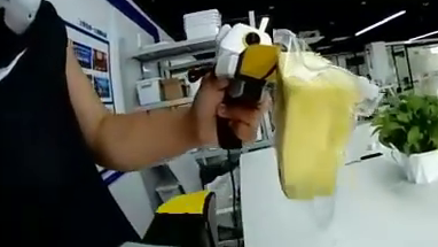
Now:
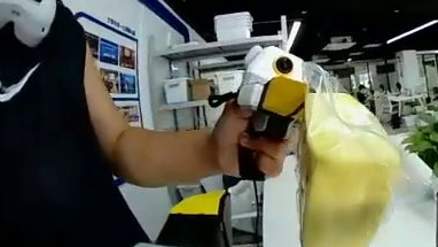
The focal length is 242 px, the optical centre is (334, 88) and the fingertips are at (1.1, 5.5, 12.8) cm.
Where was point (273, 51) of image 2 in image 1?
[242, 28]
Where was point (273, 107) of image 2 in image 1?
[249, 71]
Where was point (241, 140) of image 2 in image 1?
[218, 111]
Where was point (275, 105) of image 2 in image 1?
[251, 69]
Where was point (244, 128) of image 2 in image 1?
[221, 99]
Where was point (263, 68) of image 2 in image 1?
[234, 43]
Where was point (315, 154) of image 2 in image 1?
[288, 86]
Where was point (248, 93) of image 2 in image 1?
[225, 63]
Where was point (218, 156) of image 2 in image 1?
[197, 130]
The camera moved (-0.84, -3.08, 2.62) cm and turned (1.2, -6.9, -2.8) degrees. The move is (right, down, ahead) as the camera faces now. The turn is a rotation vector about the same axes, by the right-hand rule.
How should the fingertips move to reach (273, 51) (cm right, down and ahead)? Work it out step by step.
In image 1: (242, 28)
Lens distortion: too large to triangulate
Depth ≈ 29.1 cm
Right of the camera ≈ -7.5 cm
Down from the camera ≈ -4.6 cm
From the fingertips = (right, down, depth) - fingertips = (-7.5, -4.6, 29.1) - (1.1, 5.5, 12.8) = (-8.6, -10.1, 16.3) cm
Between the fingers? no
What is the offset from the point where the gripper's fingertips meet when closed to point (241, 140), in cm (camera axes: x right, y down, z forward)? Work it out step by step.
In image 1: (218, 111)
Lens distortion: too large to triangulate
Depth ≈ 26.3 cm
Right of the camera ≈ -10.8 cm
Down from the camera ≈ 6.1 cm
From the fingertips = (right, down, depth) - fingertips = (-10.8, 6.1, 26.3) - (1.1, 5.5, 12.8) = (-11.9, 0.6, 13.5) cm
Between the fingers? no
